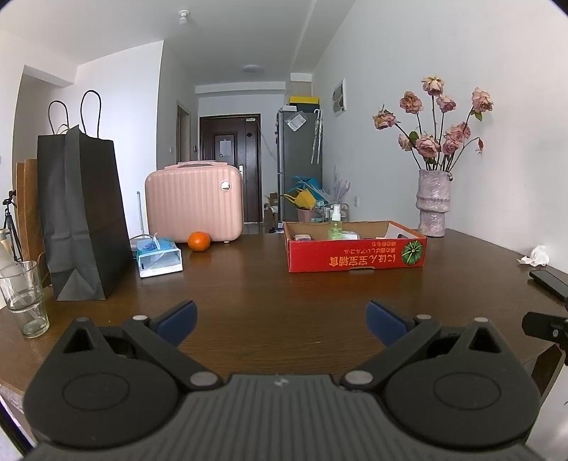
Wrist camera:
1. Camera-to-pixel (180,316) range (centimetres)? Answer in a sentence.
Pixel (180,316) sits about 11.4 cm away.
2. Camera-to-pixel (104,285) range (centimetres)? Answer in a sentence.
Pixel (104,285) sits about 41.6 cm away.
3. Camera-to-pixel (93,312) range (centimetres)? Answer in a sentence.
Pixel (93,312) sits about 36.2 cm away.
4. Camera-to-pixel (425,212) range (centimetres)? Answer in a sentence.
Pixel (425,212) sits about 86.9 cm away.
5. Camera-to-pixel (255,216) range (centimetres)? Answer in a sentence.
Pixel (255,216) sits about 516.5 cm away.
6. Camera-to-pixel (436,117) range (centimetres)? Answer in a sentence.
Pixel (436,117) sits about 101.0 cm away.
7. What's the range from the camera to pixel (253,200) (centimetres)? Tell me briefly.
About 510.4 cm.
